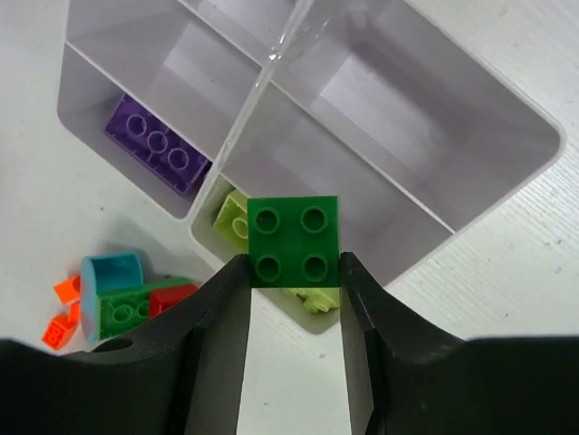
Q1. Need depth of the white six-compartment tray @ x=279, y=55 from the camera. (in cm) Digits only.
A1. 15.2

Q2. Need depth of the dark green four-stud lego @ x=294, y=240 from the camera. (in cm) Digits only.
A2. 14.3

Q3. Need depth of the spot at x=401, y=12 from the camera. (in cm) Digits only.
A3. 13.3

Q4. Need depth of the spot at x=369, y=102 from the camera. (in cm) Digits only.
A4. 25.8

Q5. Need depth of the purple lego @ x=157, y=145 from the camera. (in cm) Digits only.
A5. 25.5

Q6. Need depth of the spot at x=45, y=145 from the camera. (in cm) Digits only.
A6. 31.9

